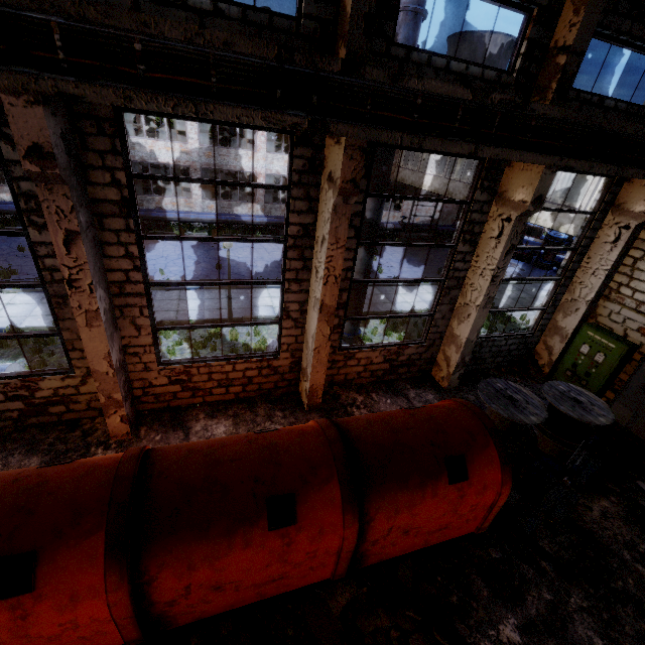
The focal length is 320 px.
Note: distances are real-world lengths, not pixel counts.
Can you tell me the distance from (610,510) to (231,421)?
8896 mm

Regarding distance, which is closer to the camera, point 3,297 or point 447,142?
point 447,142

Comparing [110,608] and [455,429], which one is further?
[455,429]

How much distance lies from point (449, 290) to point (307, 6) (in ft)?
22.5

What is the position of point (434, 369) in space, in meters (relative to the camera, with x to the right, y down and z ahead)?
(3.65, 1.52, 10.47)

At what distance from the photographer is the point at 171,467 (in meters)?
4.56

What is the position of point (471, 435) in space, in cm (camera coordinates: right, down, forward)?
(268, 205, 582)

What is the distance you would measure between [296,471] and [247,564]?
4.36 ft

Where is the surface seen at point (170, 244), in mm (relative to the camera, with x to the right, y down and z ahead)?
(-9465, -4874, 20125)

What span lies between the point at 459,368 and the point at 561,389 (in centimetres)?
255

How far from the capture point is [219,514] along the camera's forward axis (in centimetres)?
429

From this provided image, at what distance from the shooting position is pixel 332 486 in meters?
4.80

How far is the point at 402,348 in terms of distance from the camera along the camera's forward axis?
9656 millimetres

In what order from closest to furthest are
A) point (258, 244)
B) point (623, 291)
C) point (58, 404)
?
point (58, 404), point (623, 291), point (258, 244)

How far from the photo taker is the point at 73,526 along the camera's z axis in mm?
3859

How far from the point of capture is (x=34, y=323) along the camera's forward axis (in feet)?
37.5

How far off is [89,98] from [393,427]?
657 cm

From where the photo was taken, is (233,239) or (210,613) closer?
(210,613)

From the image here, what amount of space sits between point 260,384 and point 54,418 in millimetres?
4691

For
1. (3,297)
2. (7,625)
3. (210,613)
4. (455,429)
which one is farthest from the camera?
(3,297)

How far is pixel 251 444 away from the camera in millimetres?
5070

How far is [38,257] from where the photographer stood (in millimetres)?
5727

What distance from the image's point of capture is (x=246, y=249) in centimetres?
2100
